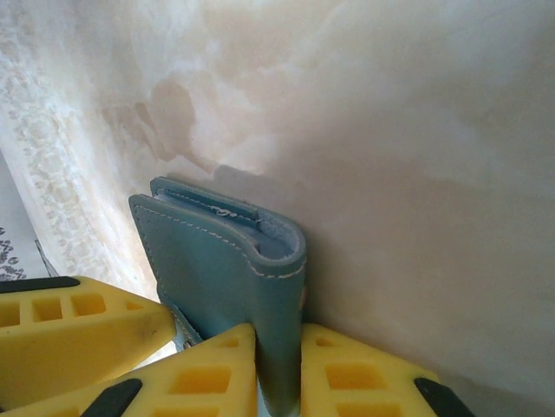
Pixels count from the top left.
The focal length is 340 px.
Which one is closer up, pixel (19, 78) or the card holder @ (208, 261)?

The card holder @ (208, 261) is nearer.

Which one is closer up, pixel (21, 16) or pixel (280, 382)?

Pixel (280, 382) is nearer.

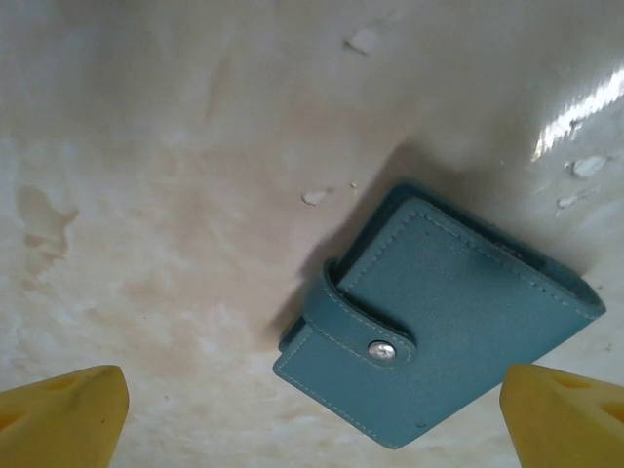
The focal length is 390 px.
Which one is closer up, pixel (83, 237) or pixel (434, 202)?

Pixel (434, 202) is nearer.

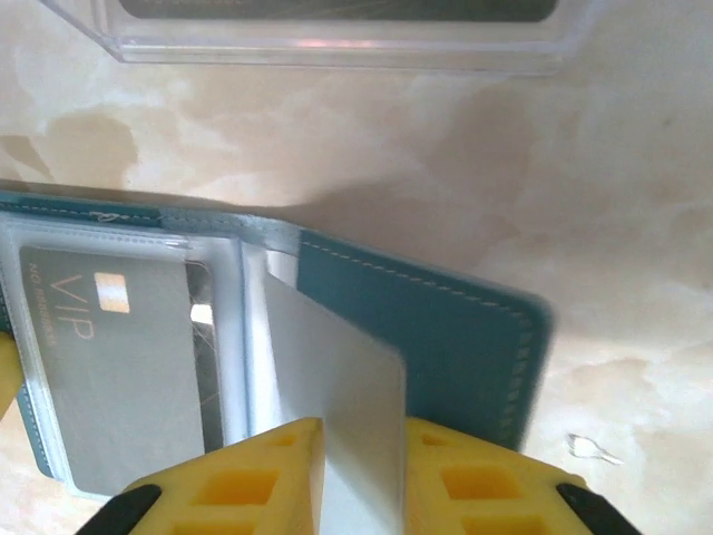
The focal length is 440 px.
Which one is closer up, the pale white credit card @ (344, 390) or the grey credit card marked VIP @ (106, 357)?

The pale white credit card is nearer.

